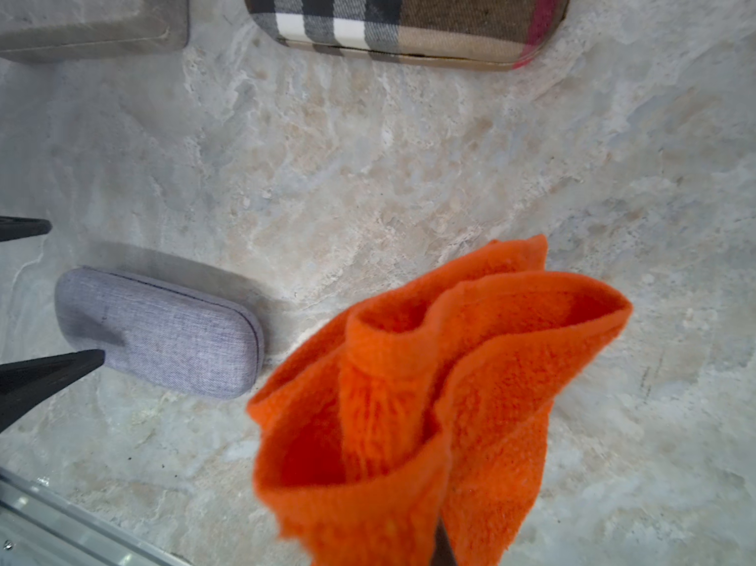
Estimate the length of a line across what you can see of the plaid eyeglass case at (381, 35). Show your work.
Real span ≈ 14.3 cm
Opposite edges: (269, 35), (551, 35)
Apparent span = 551 − 269 = 282 px
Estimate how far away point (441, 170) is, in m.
0.19
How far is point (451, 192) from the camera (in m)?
0.19
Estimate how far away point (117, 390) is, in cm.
27.8
